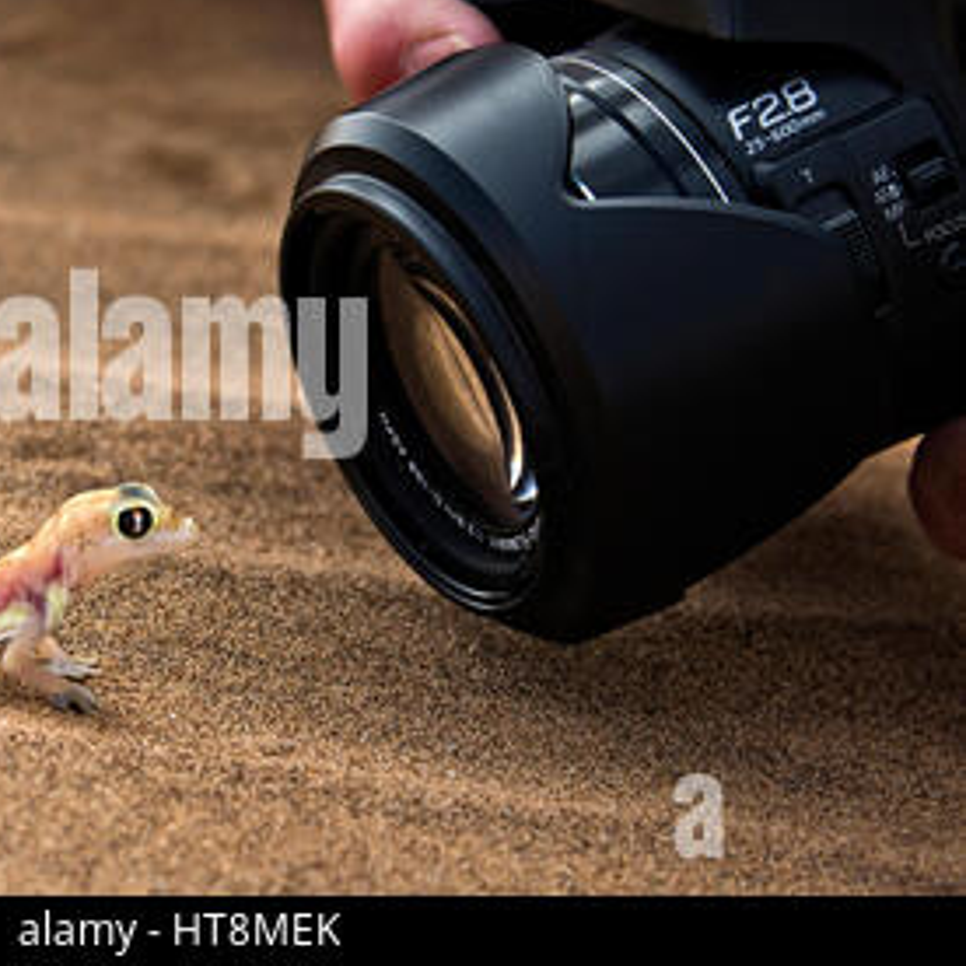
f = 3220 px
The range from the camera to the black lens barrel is 428 millimetres.
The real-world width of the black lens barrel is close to 80 millimetres.
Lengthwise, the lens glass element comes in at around 45 millimetres.
